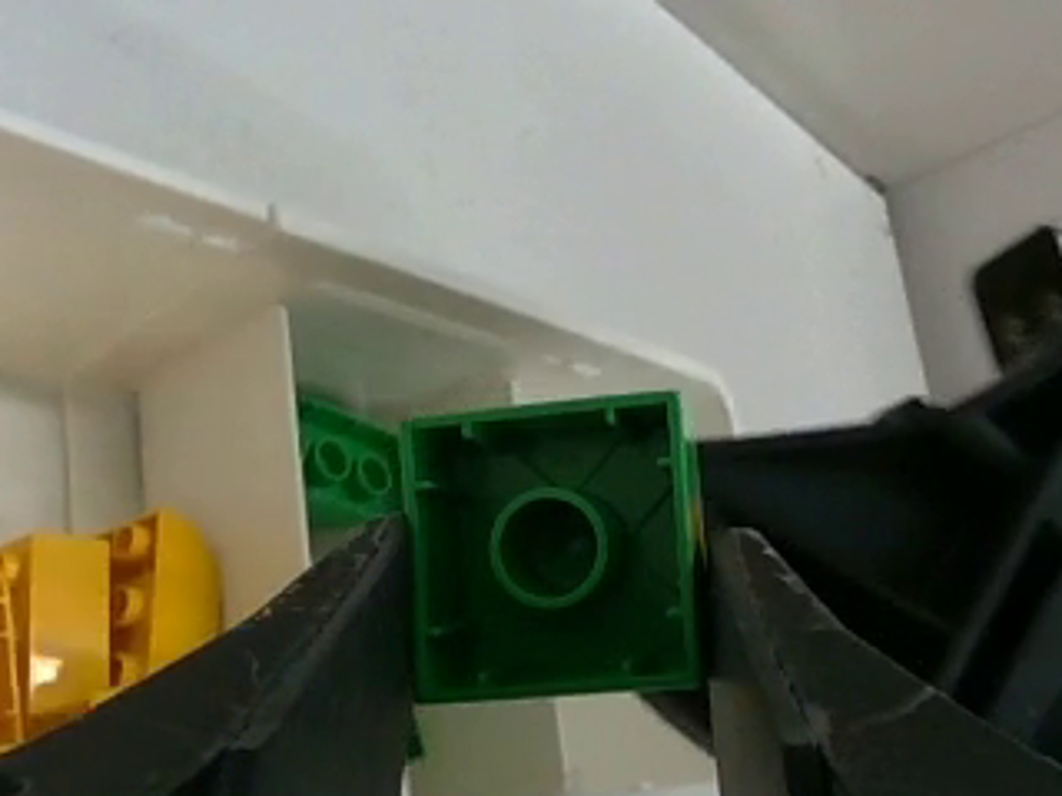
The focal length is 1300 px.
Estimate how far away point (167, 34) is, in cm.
41.5
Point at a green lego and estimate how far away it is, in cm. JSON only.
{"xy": [549, 512], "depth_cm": 14.9}
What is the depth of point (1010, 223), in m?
0.958
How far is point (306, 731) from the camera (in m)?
0.093
